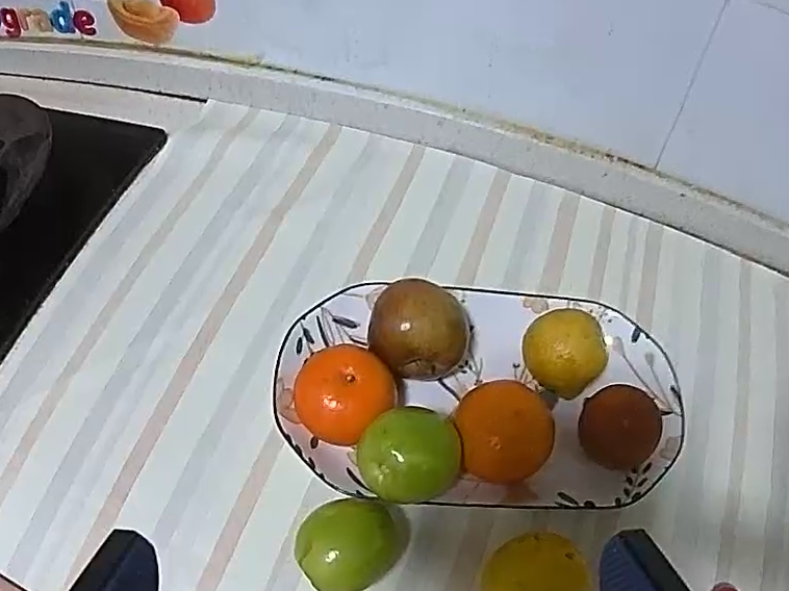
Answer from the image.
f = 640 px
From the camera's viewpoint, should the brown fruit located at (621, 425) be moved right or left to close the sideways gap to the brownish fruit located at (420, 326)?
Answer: Left
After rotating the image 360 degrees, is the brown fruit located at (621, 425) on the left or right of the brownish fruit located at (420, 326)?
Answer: Right
